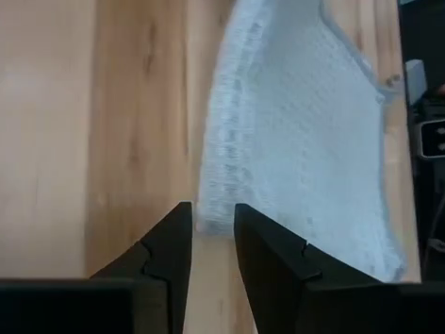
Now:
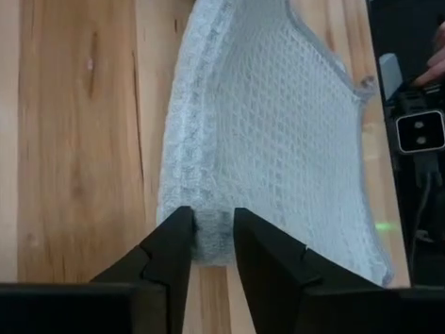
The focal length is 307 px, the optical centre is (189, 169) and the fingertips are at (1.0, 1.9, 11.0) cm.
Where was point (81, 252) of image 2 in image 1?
[135, 213]
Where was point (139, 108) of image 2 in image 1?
[186, 88]
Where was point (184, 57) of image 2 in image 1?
[226, 46]
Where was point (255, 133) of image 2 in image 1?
[285, 123]
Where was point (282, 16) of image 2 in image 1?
[315, 14]
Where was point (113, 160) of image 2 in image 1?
[164, 134]
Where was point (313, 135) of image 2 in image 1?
[338, 132]
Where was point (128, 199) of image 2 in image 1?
[175, 169]
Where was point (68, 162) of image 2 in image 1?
[127, 133]
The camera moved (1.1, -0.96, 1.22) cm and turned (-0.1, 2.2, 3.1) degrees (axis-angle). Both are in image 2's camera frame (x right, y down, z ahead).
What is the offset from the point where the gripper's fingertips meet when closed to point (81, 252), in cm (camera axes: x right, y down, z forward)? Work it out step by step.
In image 1: (135, 213)
Lens distortion: small
Corrected for the turn = (135, 213) rotated by (0.1, -2.2, -3.1) degrees = (125, 216)
Shift in x = 125 - 81 = 44 px
Pixels from centre = 125 - 189 = -64 px
Depth = (focal length × move right - pixels from centre × move ahead) / shift = (307 × 1.1 - (-64) × 1.22) / 44 = (337.7 - (-78.08)) / 44 = 415.78 / 44 = 9.4 cm
Right of the camera = (x - centre x) × depth / focal length = (81 - 189) × 9.4 / 307 = -3.3 cm
Down from the camera = (y - centre y) × depth / focal length = (252 - 169) × 9.4 / 307 = 2.5 cm
From the fingertips = (right, down, depth) - fingertips = (-3.3, 2.5, 9.4) - (1.0, 1.9, 11.0) = (-4.3, 0.6, -1.6) cm
Would the fingertips close on that exact spot? maybe
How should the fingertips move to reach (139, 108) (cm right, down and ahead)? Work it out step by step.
In image 1: (186, 88)
Lens distortion: small
Corrected for the turn = (186, 88) rotated by (0.1, -2.2, -3.1) degrees = (170, 88)
Shift in x = 170 - 139 = 31 px
Pixels from centre = 170 - 189 = -19 px
Depth = (focal length × move right - pixels from centre × move ahead) / shift = (307 × 1.1 - (-19) × 1.22) / 31 = (337.7 - (-23.18)) / 31 = 360.88 / 31 = 11.6 cm
Right of the camera = (x - centre x) × depth / focal length = (139 - 189) × 11.6 / 307 = -1.9 cm
Down from the camera = (y - centre y) × depth / focal length = (108 - 169) × 11.6 / 307 = -2.3 cm
From the fingertips = (right, down, depth) - fingertips = (-1.9, -2.3, 11.6) - (1.0, 1.9, 11.0) = (-2.9, -4.2, 0.6) cm
Would the fingertips close on that exact spot? no
